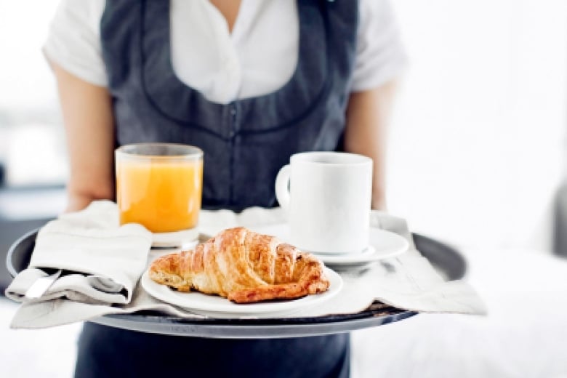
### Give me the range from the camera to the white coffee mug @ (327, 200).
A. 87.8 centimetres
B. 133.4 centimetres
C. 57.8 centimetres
A

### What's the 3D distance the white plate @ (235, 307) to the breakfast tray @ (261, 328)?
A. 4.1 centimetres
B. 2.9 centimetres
B

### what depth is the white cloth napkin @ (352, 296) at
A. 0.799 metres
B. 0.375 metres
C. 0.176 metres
A

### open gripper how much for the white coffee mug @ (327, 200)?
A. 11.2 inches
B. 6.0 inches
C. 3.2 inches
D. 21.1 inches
C

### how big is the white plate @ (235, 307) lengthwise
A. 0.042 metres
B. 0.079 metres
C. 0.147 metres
C

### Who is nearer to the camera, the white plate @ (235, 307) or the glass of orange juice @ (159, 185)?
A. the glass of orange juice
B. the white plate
B

